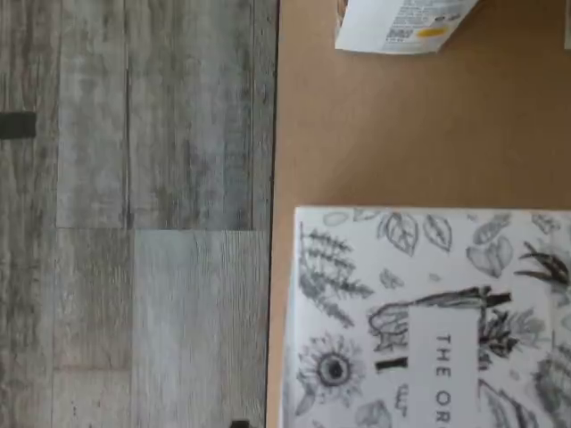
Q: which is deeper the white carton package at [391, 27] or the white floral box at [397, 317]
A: the white carton package
